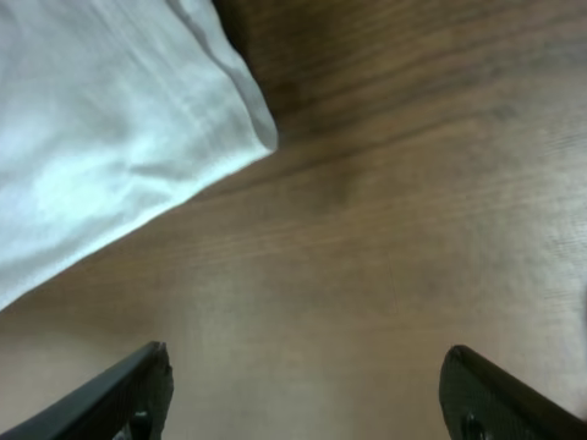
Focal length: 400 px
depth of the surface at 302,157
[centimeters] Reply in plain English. Looks like 12.9 cm.
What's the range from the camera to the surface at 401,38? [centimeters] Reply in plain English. Around 10.4 cm.
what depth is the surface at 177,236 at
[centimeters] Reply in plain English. About 16.0 cm.
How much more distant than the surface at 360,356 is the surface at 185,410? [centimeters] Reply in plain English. Approximately 5.7 cm.
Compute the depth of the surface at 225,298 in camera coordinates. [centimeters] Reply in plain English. The camera is 17.1 cm from the surface at 225,298.
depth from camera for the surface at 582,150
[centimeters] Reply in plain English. 10.6 cm.
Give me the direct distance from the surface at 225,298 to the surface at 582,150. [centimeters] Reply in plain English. Straight line: 13.8 cm.
